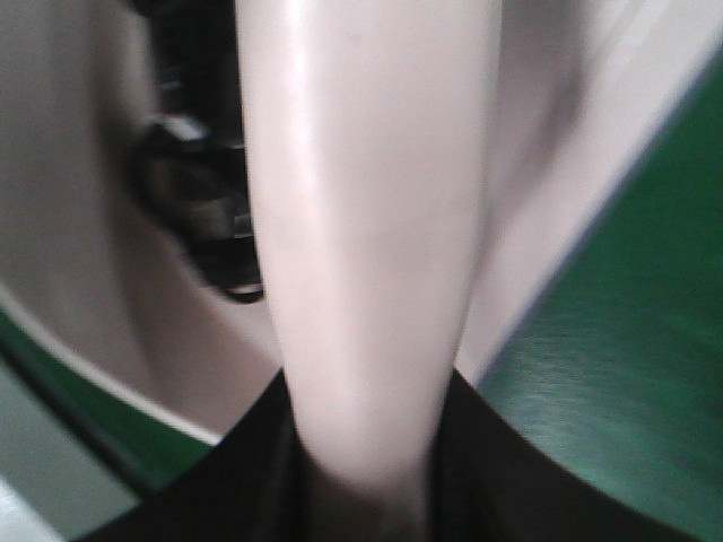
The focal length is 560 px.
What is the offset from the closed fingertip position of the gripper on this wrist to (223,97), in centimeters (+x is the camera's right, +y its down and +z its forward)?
(-3.3, -6.6, 1.0)

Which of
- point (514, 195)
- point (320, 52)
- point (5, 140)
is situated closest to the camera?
point (320, 52)

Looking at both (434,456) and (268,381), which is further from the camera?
(268,381)

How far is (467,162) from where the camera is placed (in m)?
0.081

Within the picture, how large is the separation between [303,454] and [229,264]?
0.249 ft

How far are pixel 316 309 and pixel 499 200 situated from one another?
110mm

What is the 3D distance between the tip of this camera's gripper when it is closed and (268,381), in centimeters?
7.8

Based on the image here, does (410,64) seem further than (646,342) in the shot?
No

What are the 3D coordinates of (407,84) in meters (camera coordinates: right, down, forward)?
(0.006, -0.023, 0.075)

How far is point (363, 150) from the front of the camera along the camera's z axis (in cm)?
7.7

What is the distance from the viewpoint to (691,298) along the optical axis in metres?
0.170

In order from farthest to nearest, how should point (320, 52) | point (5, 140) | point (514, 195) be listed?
point (514, 195) → point (5, 140) → point (320, 52)

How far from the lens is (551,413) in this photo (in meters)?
0.193

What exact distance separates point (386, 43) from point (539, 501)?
0.059 metres

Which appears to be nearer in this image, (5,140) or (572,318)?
(5,140)

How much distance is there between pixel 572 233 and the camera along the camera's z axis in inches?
6.86

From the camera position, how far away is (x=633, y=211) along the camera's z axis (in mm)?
170

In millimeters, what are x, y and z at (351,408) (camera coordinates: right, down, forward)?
(-2, 23, 84)

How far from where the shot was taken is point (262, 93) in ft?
0.263

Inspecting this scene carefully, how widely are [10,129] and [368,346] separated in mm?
117

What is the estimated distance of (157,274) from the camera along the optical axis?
0.190m

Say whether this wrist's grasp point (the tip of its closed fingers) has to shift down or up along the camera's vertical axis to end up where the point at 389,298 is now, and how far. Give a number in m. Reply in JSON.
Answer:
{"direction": "up", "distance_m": 0.023}

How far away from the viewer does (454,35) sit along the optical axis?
7.6 cm

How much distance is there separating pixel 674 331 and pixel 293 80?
0.152 meters

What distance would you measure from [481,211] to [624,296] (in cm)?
11.1

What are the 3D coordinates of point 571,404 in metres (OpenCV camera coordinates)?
(0.070, 0.051, 0.190)

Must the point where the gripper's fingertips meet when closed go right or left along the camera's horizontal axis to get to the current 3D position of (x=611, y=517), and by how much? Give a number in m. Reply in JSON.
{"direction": "right", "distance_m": 0.027}
